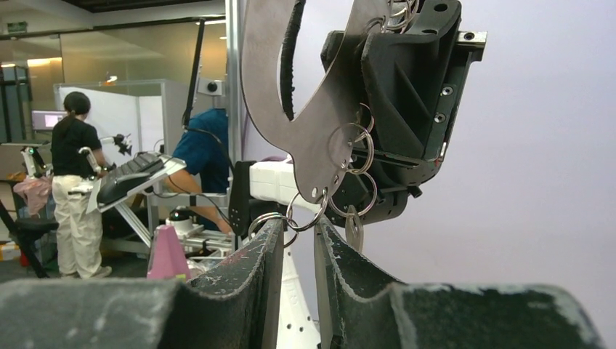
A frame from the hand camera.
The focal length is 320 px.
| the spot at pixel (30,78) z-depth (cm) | 357.1 |
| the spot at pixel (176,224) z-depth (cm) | 133.5 |
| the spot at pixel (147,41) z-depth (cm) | 339.1 |
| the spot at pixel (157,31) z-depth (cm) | 336.2 |
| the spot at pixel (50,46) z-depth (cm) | 359.4 |
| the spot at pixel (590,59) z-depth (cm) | 57.2 |
